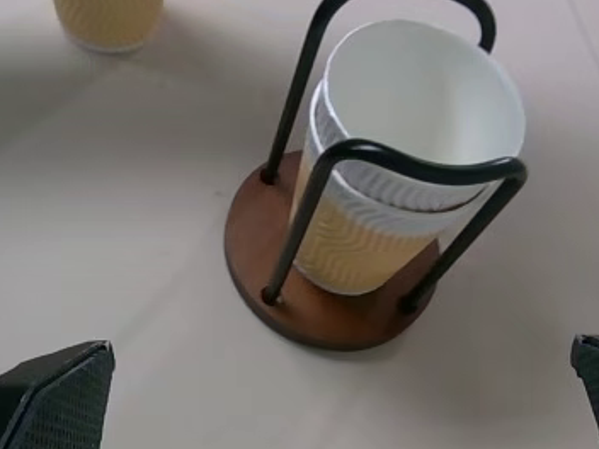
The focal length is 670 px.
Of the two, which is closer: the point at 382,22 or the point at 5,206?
the point at 382,22

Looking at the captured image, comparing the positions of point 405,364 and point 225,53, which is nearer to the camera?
point 405,364

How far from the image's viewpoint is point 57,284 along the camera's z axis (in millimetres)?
292

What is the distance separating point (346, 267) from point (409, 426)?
0.084m

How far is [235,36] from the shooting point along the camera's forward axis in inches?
15.31

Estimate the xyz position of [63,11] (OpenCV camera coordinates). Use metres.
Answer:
(-0.119, -0.108, 0.344)

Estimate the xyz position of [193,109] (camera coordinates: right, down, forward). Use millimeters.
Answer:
(-56, -60, 359)

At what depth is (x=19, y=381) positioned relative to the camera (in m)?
0.077

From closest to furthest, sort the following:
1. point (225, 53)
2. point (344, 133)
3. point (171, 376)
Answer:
point (344, 133) < point (171, 376) < point (225, 53)

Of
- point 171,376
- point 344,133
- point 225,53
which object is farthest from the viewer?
point 225,53

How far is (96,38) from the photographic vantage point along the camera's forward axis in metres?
0.354

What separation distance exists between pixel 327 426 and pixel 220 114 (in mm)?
172

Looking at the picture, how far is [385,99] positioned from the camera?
0.264 m

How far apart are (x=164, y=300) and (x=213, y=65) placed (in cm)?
14.4

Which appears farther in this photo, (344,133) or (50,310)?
(50,310)

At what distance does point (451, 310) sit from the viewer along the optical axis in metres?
0.323

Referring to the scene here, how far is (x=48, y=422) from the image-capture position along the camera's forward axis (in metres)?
0.075

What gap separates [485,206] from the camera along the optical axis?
244 mm

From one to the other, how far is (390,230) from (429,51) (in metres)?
0.069

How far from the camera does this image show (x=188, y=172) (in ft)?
1.111

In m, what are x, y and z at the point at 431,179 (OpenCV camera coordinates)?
(0.039, -0.013, 0.204)

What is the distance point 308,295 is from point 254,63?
0.155m

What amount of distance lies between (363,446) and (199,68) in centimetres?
21.7
